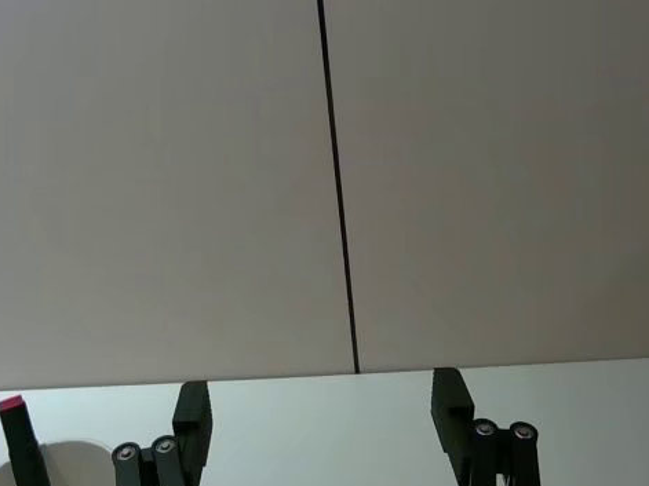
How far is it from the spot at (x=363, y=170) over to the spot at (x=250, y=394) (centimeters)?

I'd say 24.3 cm.

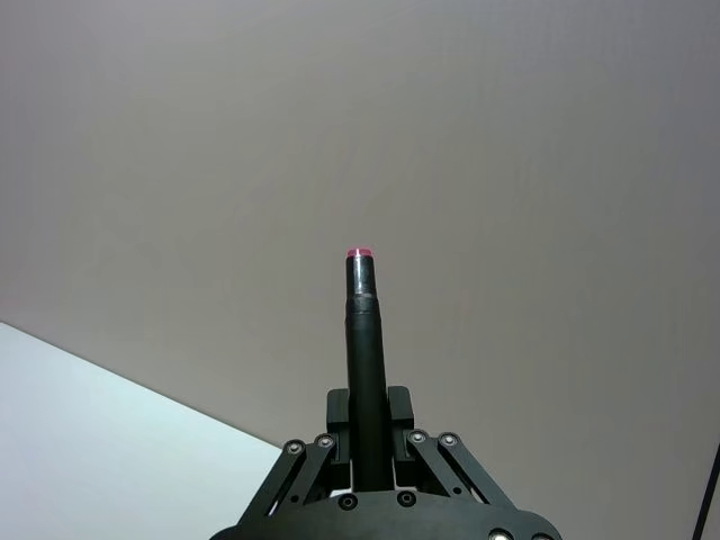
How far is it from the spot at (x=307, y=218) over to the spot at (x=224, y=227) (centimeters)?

I'd say 10.9 cm.

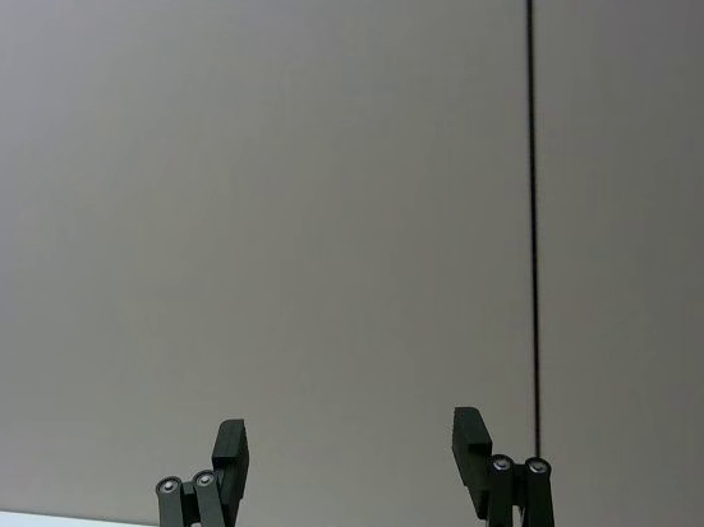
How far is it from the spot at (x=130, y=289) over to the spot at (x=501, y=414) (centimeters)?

I'd say 33.3 cm.

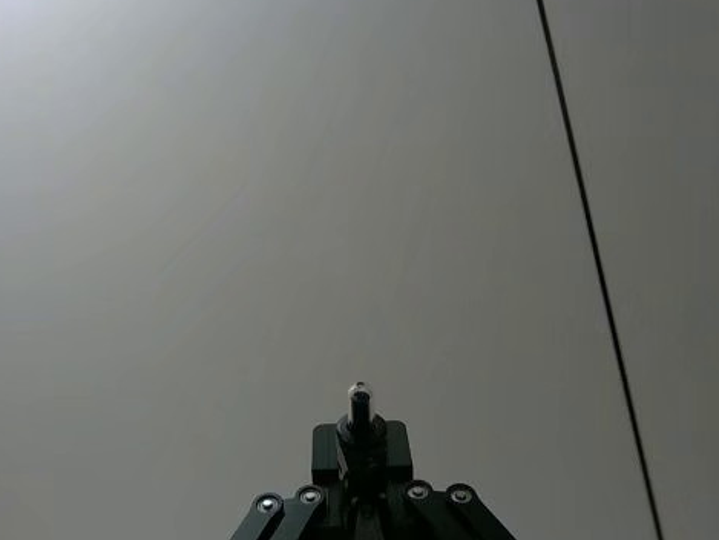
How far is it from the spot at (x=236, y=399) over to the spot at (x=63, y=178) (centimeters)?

I'd say 25.9 cm.

